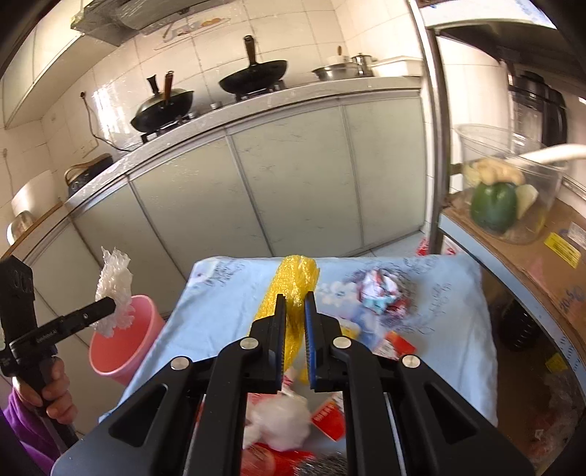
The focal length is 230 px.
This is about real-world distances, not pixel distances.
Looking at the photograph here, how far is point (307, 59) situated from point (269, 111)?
0.728 m

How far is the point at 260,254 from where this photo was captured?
0.908 metres

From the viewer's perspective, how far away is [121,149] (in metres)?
0.988

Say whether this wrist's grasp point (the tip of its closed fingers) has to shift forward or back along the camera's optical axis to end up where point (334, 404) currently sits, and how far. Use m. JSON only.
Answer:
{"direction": "forward", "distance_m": 0.050}

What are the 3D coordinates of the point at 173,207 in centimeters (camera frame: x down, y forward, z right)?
(-12.5, 72.1, -43.1)

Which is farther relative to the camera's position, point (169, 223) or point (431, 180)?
point (431, 180)

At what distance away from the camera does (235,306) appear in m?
0.361

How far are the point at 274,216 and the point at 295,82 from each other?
0.832 m

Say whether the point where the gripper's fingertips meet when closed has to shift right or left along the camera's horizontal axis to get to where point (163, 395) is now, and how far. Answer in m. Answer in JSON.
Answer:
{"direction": "left", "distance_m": 0.042}

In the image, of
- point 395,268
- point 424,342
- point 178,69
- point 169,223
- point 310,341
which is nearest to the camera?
point 310,341

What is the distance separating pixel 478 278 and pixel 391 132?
2.280 ft

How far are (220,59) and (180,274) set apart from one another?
1138mm

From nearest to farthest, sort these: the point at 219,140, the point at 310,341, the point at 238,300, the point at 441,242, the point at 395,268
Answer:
the point at 310,341, the point at 395,268, the point at 238,300, the point at 441,242, the point at 219,140

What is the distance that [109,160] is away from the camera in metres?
0.784

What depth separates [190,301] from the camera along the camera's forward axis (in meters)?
0.382

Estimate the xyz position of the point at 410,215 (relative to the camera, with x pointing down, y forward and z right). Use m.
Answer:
(-0.126, 0.981, 0.562)

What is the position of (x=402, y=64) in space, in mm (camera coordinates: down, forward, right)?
(-653, 560, 401)

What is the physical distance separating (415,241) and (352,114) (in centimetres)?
70.9

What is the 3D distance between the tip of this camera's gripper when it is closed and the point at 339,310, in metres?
0.199

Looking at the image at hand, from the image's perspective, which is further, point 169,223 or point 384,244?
point 384,244

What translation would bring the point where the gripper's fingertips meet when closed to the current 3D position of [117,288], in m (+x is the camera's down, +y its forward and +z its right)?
(0.015, 0.058, -0.194)

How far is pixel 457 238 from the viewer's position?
1.128ft

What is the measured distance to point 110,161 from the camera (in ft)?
2.575

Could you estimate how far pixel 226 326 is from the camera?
32.9 centimetres

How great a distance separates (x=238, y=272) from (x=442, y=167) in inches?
17.04

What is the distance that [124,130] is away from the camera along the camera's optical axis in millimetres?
934
